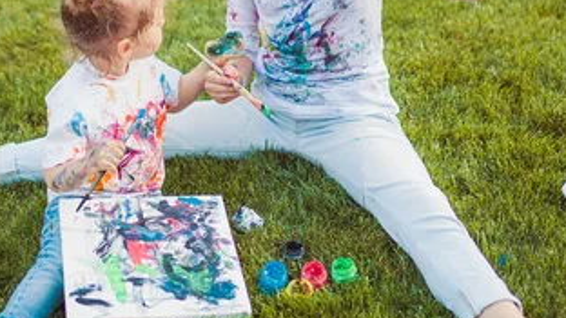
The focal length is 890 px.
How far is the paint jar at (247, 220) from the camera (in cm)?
247.9
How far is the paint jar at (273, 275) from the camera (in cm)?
221.9
